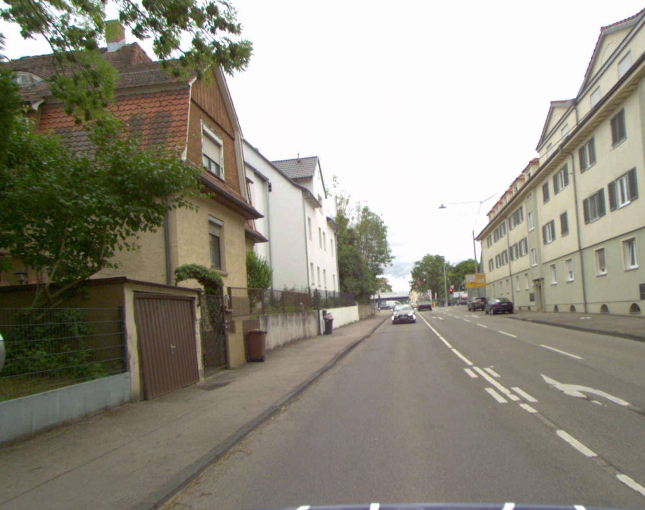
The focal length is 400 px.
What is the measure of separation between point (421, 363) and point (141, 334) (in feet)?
21.2

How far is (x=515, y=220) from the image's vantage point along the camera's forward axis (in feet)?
115

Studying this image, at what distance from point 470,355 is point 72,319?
9229 millimetres

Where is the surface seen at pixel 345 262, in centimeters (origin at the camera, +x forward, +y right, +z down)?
(3824, 245, 82)

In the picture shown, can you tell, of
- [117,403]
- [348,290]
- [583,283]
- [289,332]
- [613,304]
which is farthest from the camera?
[348,290]

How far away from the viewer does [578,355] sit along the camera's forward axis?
9585 mm

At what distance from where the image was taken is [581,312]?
72.1ft

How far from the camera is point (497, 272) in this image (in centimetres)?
4314

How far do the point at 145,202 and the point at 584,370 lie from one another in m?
9.42

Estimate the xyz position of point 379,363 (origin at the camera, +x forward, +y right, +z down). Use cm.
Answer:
(1044, 158, 295)

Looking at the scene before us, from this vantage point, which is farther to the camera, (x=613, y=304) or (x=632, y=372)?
(x=613, y=304)

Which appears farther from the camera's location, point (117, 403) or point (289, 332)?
point (289, 332)

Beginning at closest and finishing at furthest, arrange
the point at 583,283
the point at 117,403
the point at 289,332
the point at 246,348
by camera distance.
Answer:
the point at 117,403 < the point at 246,348 < the point at 289,332 < the point at 583,283

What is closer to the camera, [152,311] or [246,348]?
[152,311]

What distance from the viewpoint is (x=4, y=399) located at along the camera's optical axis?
234 inches

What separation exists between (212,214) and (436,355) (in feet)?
27.1

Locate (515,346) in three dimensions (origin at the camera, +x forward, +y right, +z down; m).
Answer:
(11.96, 6.31, 2.95)

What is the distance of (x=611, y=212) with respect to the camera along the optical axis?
59.7 ft

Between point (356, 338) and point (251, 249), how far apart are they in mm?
6781

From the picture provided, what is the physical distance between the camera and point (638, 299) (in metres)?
16.0

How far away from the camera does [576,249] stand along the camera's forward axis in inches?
878

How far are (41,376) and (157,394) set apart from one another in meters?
1.70

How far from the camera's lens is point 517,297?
1397 inches
